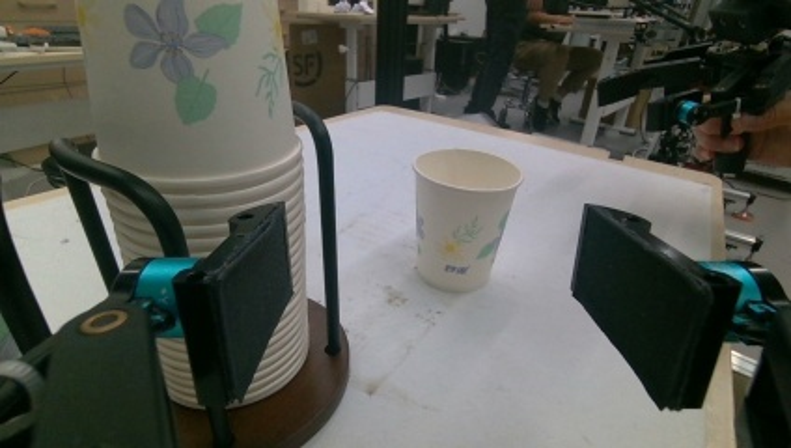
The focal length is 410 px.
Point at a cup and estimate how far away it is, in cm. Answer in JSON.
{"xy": [452, 210], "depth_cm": 24.4}
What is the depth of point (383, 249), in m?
0.32
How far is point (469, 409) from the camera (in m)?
0.20
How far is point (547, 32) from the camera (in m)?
2.80
